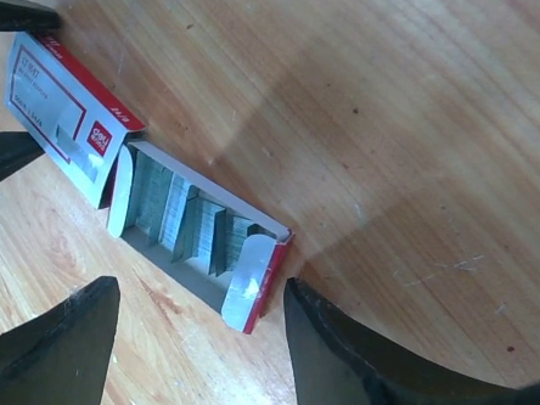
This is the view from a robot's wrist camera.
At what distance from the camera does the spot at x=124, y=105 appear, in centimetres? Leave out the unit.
17.3
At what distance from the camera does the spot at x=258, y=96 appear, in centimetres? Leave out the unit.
14.1
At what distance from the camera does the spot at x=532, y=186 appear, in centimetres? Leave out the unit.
11.0
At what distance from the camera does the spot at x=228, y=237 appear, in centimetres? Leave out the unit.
15.9
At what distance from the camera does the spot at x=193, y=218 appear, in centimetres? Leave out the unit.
16.4
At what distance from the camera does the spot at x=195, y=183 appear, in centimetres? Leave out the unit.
15.8
